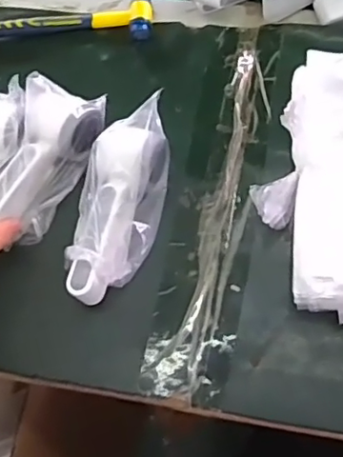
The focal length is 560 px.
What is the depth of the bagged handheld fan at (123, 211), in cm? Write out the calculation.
Edge pixels: (152, 94), (97, 304)
Actual size ≈ 19.9 cm
Apparent size = √((152 − 97)² + (304 − 94)²) = 217 px
Depth = focal length × actual size ÷ apparent size = 560 × 19.9 ÷ 217 = 51.4 cm
